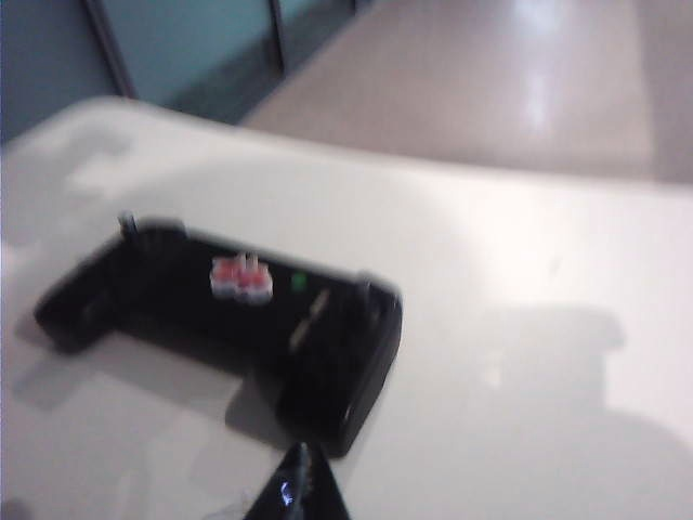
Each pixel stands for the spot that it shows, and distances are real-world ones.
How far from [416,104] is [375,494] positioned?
197.6 centimetres

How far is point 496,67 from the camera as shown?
2.261 m

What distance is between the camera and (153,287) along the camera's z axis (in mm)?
309

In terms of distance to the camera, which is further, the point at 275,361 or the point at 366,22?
the point at 366,22

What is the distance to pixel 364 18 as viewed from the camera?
2.865 meters

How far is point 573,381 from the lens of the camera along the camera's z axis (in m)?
0.279

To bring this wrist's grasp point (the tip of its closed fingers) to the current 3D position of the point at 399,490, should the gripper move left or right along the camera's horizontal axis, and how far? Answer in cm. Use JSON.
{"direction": "right", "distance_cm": 3.2}

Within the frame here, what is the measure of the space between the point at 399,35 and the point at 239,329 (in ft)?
8.818

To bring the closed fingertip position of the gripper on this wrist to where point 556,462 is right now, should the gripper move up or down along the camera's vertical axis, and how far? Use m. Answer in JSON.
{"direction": "down", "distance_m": 0.064}

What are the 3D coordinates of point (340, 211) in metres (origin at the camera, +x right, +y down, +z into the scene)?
(-0.010, -0.039, 0.414)

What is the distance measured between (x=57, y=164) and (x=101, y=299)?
273 mm

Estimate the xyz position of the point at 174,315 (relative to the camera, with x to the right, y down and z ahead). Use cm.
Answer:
(-10.7, 3.5, 29.8)

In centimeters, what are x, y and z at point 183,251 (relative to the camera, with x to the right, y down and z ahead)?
(-11.5, -0.4, 33.4)

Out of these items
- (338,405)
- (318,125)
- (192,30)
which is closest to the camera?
(338,405)

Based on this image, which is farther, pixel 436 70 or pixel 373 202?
pixel 436 70

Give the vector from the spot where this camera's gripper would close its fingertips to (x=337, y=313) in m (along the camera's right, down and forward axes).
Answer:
(0.000, -0.004, 0.199)

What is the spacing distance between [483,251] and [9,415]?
0.324m

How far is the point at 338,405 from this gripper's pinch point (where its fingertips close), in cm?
14.9

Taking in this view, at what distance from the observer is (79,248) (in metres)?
0.400

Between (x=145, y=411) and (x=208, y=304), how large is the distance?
6.9cm

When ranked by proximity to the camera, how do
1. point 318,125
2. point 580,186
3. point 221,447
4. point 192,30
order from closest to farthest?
point 221,447 < point 580,186 < point 192,30 < point 318,125

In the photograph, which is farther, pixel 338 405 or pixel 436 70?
pixel 436 70

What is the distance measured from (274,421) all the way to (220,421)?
3.1 centimetres

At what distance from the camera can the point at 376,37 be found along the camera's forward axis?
2649 mm

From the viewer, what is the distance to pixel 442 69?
2283 mm

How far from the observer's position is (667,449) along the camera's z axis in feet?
0.810

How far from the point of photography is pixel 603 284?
0.332m
